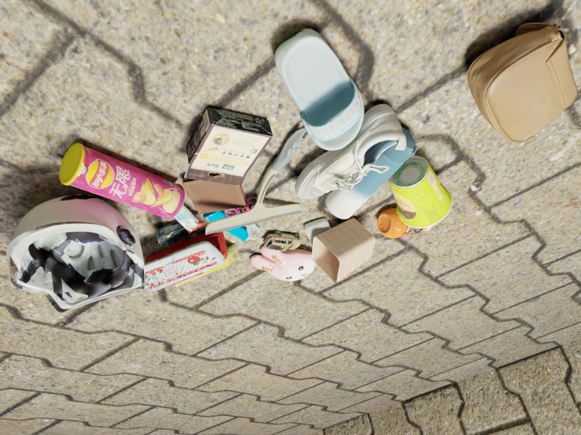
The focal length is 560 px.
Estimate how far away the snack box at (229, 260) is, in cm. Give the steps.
Endpoints: (177, 286), (233, 243)
Physical size ≈ 15.7 cm
Size in pixels = sqrt((233 - 177)^2 + (286 - 243)^2) = 71 px
Distance = focal length * physical size / size in pixels = 560 * 15.7 / 71 = 123.8 cm
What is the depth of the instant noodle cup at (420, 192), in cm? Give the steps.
Endpoints: (399, 168), (437, 223)
Physical size ≈ 13.2 cm
Size in pixels = sqrt((437 - 399)^2 + (223 - 168)^2) = 67 px
Distance = focal length * physical size / size in pixels = 560 * 13.2 / 67 = 110.3 cm
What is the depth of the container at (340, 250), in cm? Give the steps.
Endpoints: (319, 266), (366, 229)
Physical size ≈ 13.4 cm
Size in pixels = sqrt((366 - 319)^2 + (266 - 229)^2) = 60 px
Distance = focal length * physical size / size in pixels = 560 * 13.4 / 60 = 125.1 cm
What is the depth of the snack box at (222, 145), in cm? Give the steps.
Endpoints: (189, 139), (259, 154)
Physical size ≈ 12.1 cm
Size in pixels = sqrt((259 - 189)^2 + (154 - 139)^2) = 72 px
Distance = focal length * physical size / size in pixels = 560 * 12.1 / 72 = 94.1 cm
